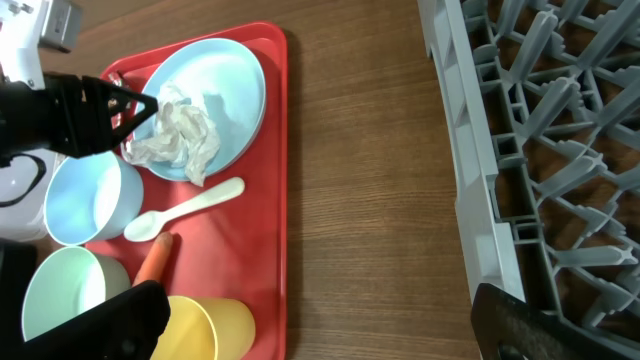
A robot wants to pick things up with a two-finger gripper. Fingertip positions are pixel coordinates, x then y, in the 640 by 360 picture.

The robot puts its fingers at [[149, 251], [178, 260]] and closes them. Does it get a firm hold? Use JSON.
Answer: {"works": true}

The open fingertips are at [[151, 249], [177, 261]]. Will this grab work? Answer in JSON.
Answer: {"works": true}

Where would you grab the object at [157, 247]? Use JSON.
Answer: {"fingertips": [[148, 248], [179, 266]]}

